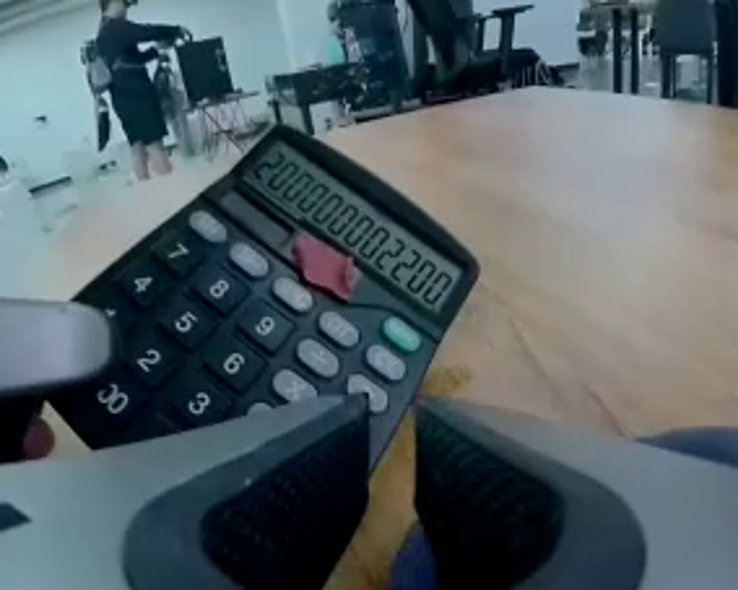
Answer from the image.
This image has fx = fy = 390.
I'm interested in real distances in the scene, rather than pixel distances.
1. Between point <669, 307> and point <578, 271>, how far is it? A rough figure will do. Reply in plain English.
I get 0.06 metres.
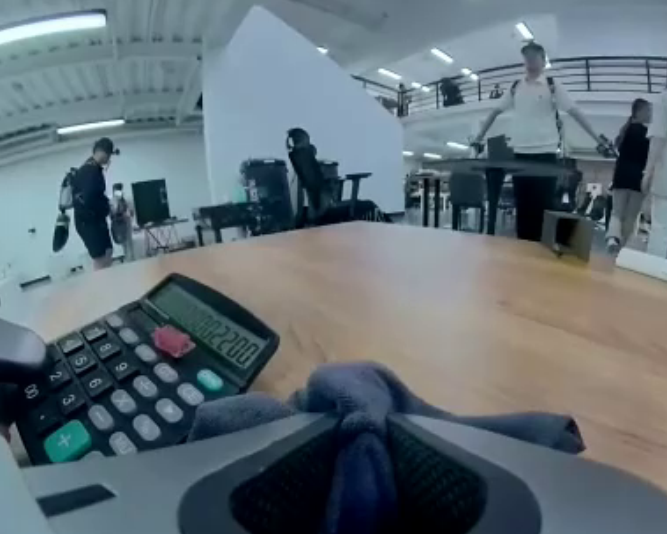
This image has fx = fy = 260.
2. Between point <537, 85> and point <229, 127>, how far is it? A rough figure will do. Reply in plain English.
I get 3.12 metres.
